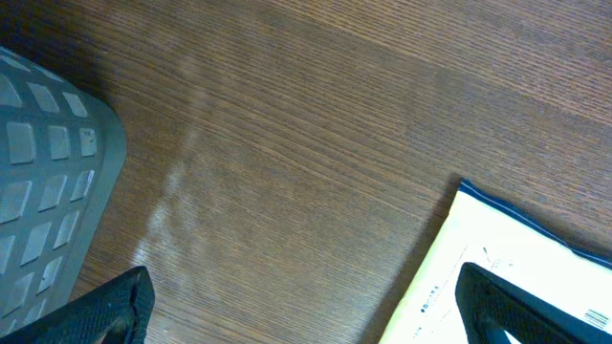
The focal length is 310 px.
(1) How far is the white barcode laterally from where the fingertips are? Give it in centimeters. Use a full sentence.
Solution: Laterally, the white barcode lies away from the gripper tips by 17.9 cm to the right.
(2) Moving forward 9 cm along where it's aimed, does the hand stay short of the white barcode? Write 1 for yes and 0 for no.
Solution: 0
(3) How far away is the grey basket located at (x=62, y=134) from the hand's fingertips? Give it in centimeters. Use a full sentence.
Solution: The Euclidean distance from the gripper fingertips to the grey basket is 17.1 cm.
